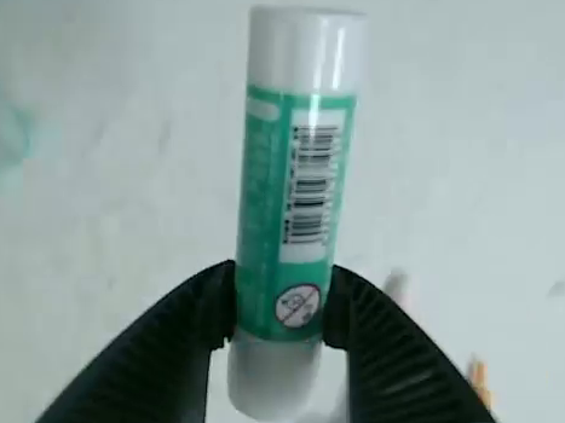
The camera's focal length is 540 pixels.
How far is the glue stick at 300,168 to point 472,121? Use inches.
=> 9in
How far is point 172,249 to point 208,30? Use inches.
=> 4in
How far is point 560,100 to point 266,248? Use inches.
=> 11in
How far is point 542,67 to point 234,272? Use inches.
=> 11in
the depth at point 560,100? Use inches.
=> 13in
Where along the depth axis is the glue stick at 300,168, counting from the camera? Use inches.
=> 4in
